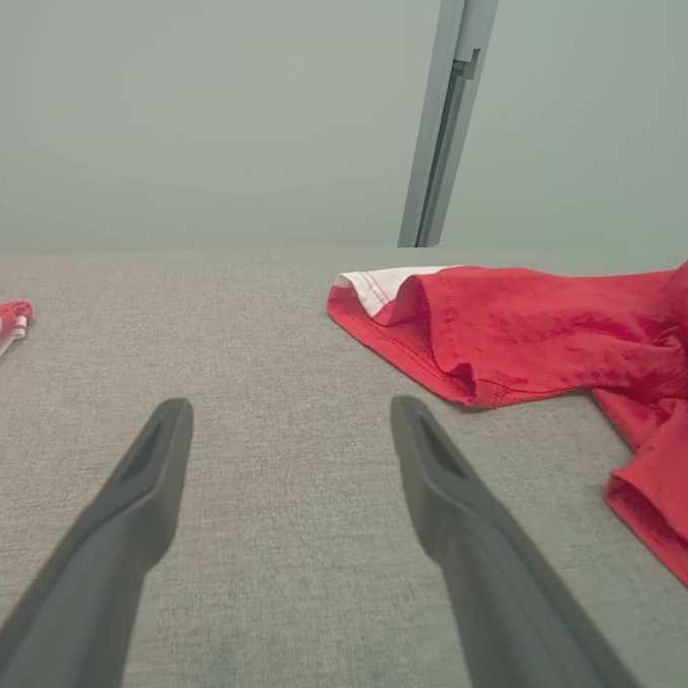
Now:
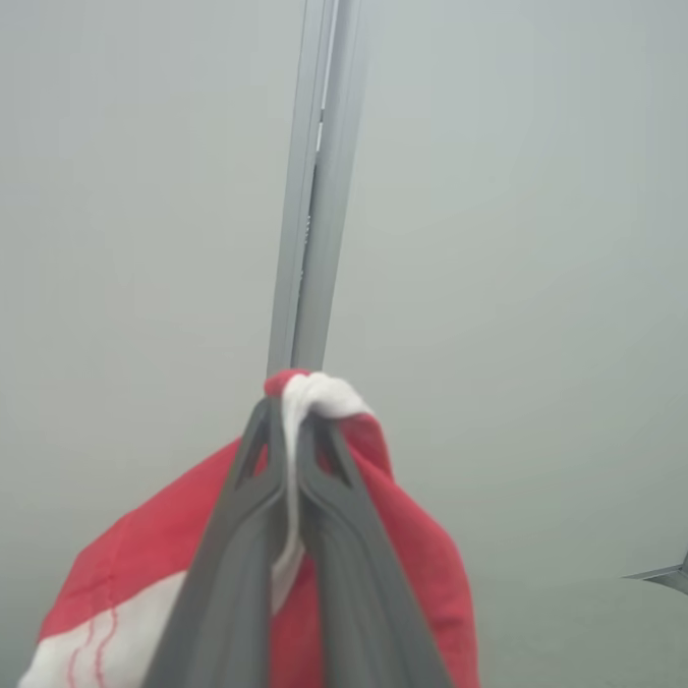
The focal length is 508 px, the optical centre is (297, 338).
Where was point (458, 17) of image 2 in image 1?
out of view
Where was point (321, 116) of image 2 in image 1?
out of view
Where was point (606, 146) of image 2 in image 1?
out of view
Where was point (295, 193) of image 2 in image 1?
out of view
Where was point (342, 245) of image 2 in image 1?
out of view
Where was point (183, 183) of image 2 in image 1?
out of view
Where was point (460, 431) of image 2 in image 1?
[620, 130]
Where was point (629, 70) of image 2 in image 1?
out of view
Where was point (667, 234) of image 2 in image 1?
out of view
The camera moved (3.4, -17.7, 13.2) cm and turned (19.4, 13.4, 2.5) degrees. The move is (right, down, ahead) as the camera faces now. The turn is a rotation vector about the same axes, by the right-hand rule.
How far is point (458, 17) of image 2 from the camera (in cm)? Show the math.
Match in image 1: out of view, so can't triangulate
Depth ≈ 53.6 cm
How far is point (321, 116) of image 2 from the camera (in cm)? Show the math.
Match in image 1: out of view, so can't triangulate
Depth ≈ 52.2 cm
